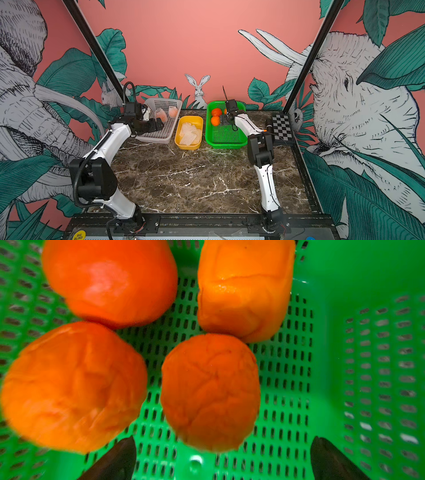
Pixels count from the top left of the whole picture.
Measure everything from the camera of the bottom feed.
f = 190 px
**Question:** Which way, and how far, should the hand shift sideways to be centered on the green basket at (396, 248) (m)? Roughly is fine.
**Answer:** For the green basket at (396, 248): 0.10 m right.

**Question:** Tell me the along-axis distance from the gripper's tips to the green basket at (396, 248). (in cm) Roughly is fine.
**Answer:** Roughly 6 cm.

